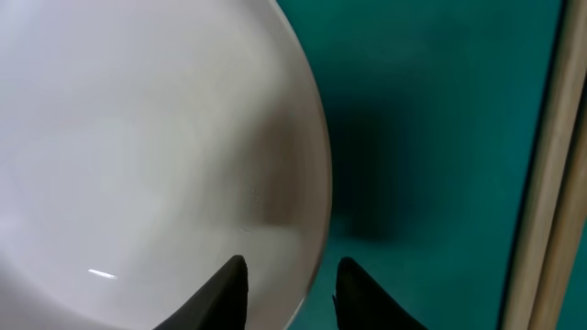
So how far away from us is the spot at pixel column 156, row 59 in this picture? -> 4.7 in.
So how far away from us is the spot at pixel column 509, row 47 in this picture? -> 4.0 in.
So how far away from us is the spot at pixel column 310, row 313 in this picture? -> 5.1 in.
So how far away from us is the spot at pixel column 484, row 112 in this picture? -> 4.1 in.
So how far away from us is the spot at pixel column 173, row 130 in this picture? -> 4.9 in.
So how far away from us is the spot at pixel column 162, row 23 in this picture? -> 4.5 in.
